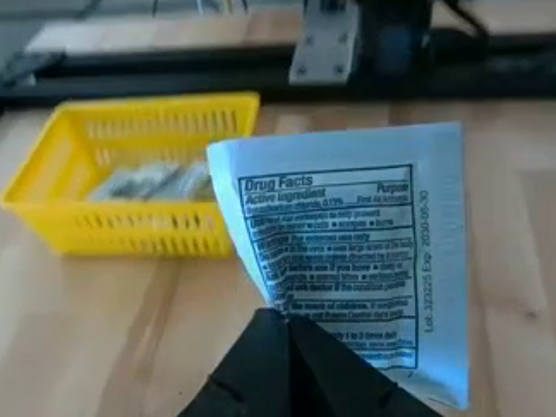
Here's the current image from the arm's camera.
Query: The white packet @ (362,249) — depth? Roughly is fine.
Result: 11 centimetres
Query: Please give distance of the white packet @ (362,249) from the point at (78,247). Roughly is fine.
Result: 30 centimetres
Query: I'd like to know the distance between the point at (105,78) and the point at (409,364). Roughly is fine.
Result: 50 centimetres
